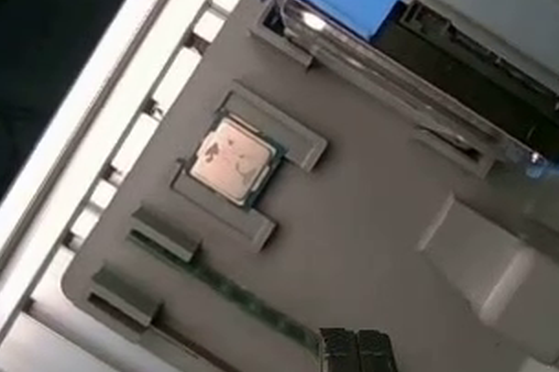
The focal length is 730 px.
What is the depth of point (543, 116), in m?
0.214
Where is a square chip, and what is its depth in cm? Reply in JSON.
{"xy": [233, 162], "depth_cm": 34.8}
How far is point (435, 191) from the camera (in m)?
0.360
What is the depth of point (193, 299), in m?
0.357
